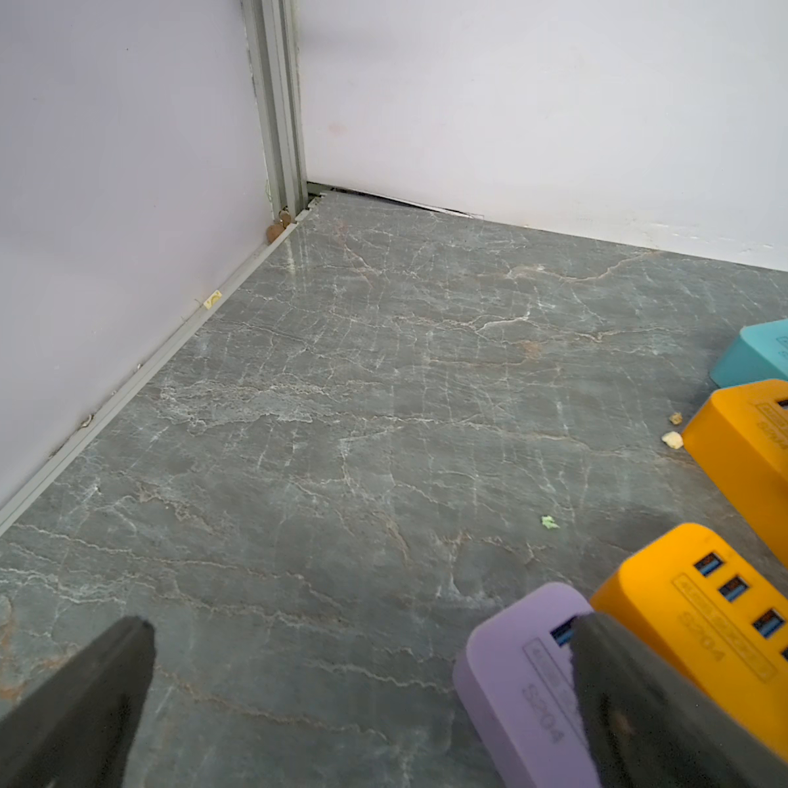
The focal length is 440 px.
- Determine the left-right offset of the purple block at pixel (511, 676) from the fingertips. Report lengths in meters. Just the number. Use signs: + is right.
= 0.052
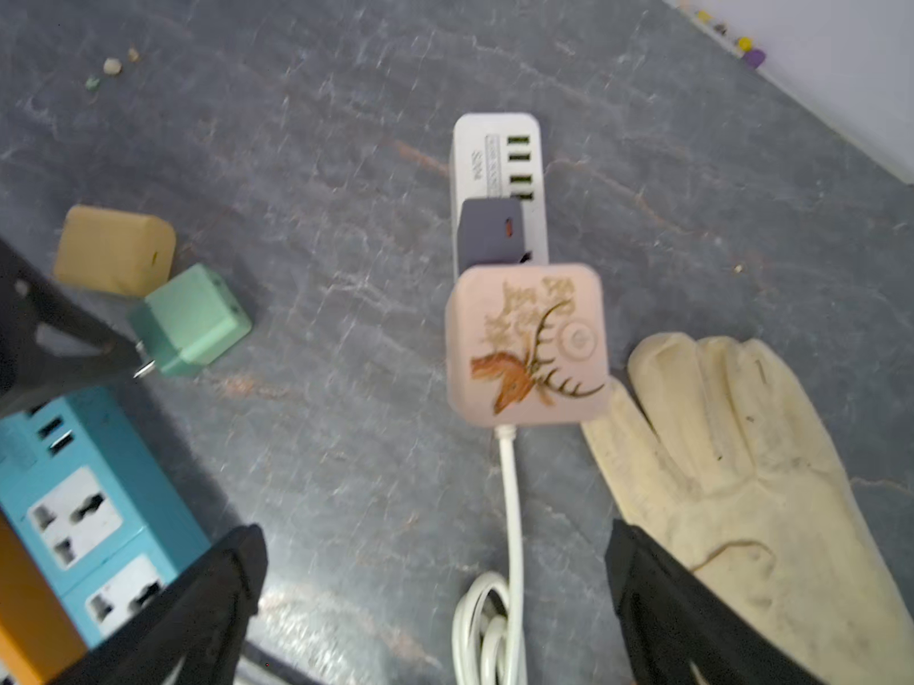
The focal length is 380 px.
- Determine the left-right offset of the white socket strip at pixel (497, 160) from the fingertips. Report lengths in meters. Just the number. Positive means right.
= 0.036
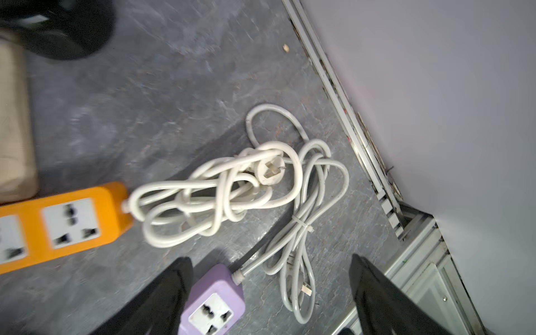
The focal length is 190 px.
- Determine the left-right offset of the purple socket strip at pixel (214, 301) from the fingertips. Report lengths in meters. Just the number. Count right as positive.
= -0.057
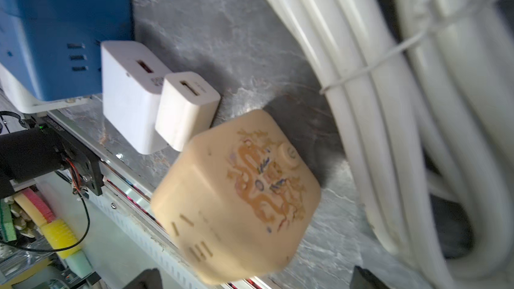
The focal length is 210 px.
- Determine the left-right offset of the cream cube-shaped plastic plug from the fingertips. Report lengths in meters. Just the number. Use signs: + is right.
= -0.007
